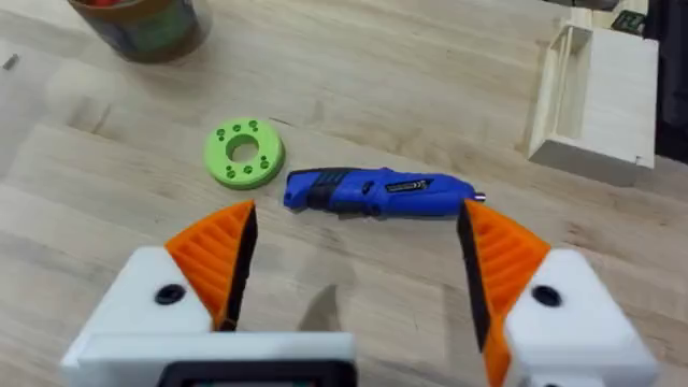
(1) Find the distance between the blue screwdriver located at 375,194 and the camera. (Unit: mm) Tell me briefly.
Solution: Approximately 410 mm.
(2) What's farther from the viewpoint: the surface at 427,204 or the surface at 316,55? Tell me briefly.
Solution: It would be the surface at 316,55.
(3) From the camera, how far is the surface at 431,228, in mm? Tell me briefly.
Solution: The camera is 440 mm from the surface at 431,228.
